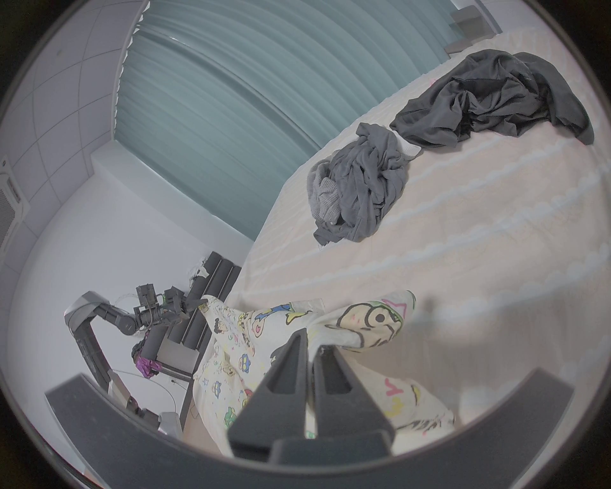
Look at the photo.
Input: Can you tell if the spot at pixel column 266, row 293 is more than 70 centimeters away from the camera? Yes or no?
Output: No
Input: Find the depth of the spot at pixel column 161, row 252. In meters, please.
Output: 1.597 meters
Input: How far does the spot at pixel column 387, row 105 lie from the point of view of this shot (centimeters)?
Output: 57.9 centimeters
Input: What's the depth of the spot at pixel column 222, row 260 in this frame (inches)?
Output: 81.0 inches
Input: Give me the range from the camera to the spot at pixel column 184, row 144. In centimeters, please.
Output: 138.2 centimeters
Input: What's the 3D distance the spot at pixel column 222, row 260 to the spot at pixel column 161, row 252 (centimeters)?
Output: 79.1 centimeters
